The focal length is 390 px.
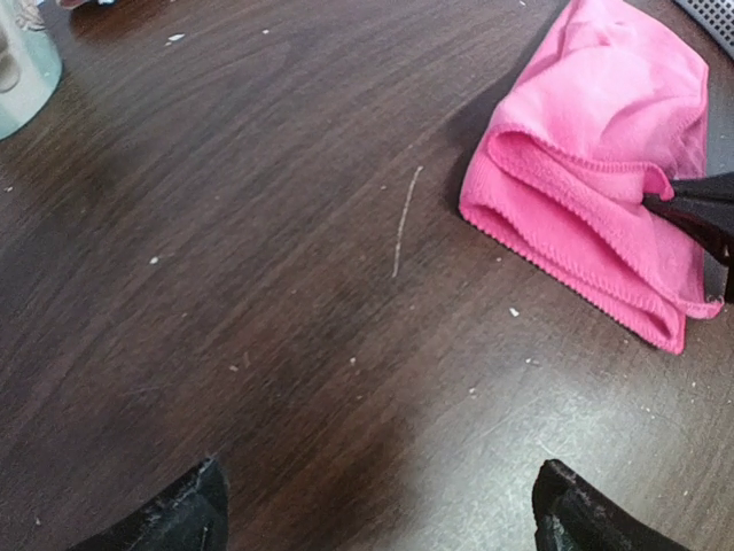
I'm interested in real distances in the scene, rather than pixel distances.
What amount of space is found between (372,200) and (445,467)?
0.11 meters

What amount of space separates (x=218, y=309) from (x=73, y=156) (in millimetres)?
118

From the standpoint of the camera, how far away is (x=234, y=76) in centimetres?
17.0

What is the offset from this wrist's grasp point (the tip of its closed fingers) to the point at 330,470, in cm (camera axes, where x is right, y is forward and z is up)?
(-1.8, 3.7, -1.4)

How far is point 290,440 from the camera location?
0.13 meters

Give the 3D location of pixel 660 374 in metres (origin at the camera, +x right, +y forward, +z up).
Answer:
(0.149, 0.163, -0.046)

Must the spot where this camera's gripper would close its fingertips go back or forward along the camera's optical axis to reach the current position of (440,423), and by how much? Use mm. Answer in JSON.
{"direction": "forward", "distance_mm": 48}

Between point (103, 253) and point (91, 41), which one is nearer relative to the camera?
point (103, 253)

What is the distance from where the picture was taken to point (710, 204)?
0.481ft

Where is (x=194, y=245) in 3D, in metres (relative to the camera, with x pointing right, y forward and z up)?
(-0.074, 0.144, 0.017)

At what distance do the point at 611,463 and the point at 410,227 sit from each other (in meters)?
0.15

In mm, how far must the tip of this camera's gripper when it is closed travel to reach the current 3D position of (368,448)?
42

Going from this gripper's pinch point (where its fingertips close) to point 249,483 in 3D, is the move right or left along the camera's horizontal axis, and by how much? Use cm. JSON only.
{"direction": "left", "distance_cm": 4.8}

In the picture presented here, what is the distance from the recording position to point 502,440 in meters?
0.14

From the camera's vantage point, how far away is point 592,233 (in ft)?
0.54

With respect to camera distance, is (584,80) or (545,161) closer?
(545,161)

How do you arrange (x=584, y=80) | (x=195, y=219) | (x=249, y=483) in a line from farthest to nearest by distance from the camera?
(x=584, y=80), (x=195, y=219), (x=249, y=483)

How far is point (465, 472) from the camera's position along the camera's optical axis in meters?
0.14

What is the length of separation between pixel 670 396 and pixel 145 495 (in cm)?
25.1

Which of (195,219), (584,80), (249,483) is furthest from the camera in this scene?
(584,80)

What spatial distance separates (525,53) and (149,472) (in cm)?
30.6

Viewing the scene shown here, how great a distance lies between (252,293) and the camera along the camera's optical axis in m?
0.14

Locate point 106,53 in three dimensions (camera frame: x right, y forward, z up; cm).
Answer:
(-16.5, 16.5, 14.2)

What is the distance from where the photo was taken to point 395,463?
134 millimetres

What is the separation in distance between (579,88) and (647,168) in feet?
0.21

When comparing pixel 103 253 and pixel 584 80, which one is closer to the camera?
pixel 103 253

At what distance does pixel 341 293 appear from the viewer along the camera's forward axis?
149mm
